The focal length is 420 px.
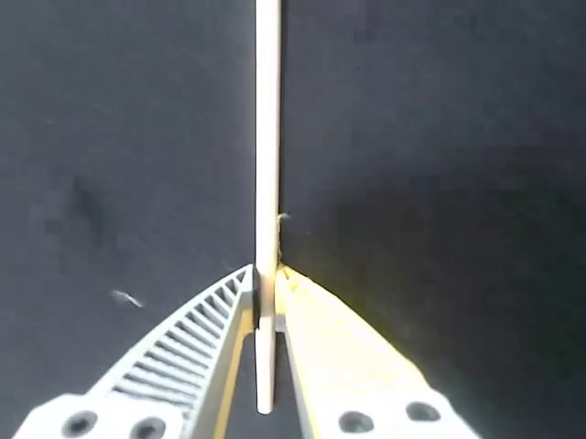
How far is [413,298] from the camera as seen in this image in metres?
0.155

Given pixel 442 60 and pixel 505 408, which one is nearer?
pixel 442 60

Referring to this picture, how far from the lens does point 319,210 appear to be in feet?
0.492

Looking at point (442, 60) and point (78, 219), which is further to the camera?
point (78, 219)

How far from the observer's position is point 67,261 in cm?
17.4

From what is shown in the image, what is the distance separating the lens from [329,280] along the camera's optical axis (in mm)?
159

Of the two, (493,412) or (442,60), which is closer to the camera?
(442,60)

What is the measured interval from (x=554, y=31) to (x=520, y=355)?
4.43 inches

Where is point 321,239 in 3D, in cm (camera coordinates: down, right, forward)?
(0.9, 1.4, 15.4)

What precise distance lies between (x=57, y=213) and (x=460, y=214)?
0.153 metres

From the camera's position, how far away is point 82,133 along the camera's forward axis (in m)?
0.153

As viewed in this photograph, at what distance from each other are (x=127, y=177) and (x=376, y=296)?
10.4cm

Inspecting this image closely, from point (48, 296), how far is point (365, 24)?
0.548 feet

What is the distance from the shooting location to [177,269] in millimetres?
167

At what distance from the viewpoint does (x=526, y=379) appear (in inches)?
6.27

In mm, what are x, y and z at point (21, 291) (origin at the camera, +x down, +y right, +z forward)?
(33, -114, 182)

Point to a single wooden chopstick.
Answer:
[266,138]

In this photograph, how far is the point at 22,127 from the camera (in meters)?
0.155
